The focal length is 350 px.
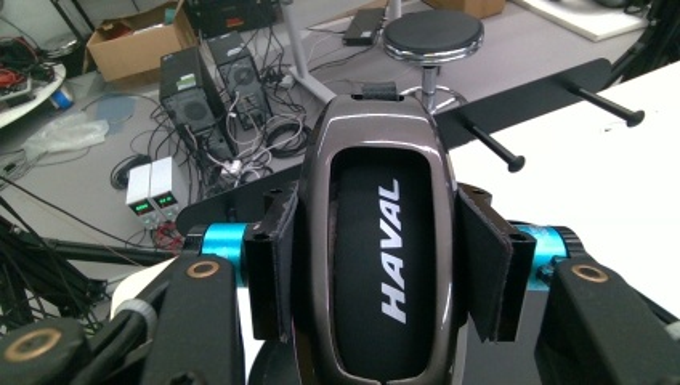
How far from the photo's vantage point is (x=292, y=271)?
87 mm

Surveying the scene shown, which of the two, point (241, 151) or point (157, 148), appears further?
point (157, 148)

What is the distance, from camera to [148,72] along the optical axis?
7.024 feet

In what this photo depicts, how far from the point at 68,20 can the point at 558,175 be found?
300.0cm

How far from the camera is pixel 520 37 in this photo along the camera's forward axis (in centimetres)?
193.7

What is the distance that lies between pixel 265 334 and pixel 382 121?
0.210 feet

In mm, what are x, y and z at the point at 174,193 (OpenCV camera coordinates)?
(-591, 3, 1234)

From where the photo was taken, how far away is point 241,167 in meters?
1.469

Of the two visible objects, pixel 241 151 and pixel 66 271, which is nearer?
pixel 66 271

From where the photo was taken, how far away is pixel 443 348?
81 mm

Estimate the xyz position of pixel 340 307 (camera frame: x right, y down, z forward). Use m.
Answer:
(0.000, 0.028, 0.084)

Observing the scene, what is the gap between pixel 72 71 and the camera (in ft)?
7.702

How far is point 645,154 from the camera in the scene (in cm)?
38.9

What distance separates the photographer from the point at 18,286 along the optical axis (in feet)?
2.743

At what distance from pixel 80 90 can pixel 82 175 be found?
975 millimetres

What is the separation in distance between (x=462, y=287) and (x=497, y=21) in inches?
97.17

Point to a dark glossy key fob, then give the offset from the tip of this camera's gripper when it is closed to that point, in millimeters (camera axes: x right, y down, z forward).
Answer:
(377, 241), offset (0, 5, -25)

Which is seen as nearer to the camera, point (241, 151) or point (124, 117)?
point (241, 151)
